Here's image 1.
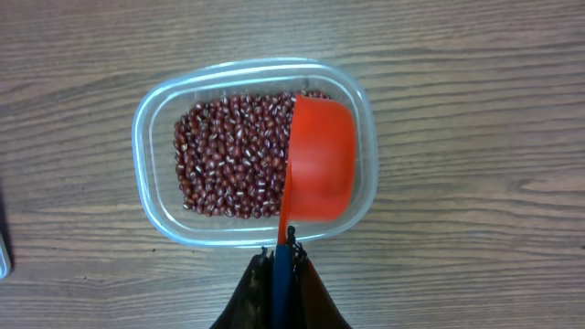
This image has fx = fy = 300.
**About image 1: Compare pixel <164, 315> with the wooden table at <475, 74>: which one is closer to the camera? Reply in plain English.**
It's the wooden table at <475, 74>.

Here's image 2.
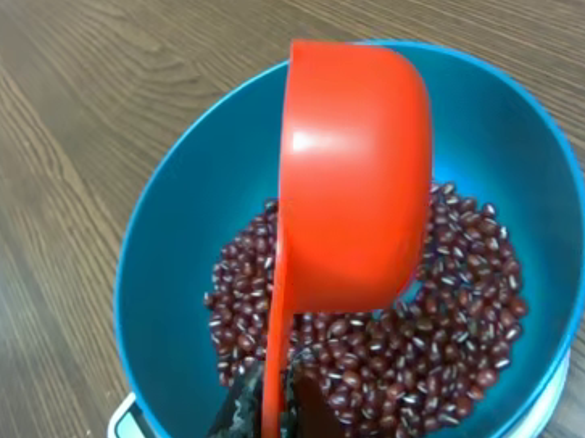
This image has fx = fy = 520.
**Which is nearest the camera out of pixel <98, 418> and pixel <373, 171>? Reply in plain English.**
The nearer one is pixel <373, 171>.

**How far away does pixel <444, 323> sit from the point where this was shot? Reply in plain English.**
Roughly 19.9 centimeters.

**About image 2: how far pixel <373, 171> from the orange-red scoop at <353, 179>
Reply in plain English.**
Somewhere around 0.4 centimeters.

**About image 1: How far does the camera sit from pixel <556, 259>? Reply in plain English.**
It's roughly 25.5 centimeters from the lens.

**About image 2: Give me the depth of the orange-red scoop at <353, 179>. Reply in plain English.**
Looks like 9.7 centimeters.

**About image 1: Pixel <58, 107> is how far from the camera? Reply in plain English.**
The depth is 27.2 centimeters.

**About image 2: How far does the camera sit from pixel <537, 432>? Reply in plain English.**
It's 20.2 centimeters away.

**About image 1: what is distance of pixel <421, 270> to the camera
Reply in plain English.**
Roughly 26.3 centimeters.

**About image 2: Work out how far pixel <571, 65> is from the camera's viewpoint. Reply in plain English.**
Estimated at 28.8 centimeters.

